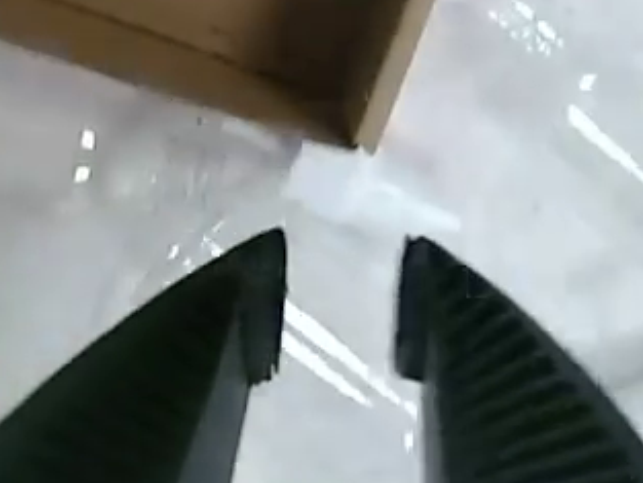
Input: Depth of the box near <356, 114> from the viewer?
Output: approximately 17.3 cm
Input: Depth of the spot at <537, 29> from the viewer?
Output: approximately 20.7 cm
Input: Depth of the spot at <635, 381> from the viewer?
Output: approximately 22.9 cm
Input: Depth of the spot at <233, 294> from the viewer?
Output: approximately 12.4 cm
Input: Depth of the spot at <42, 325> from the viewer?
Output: approximately 23.2 cm
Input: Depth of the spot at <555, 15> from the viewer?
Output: approximately 20.6 cm
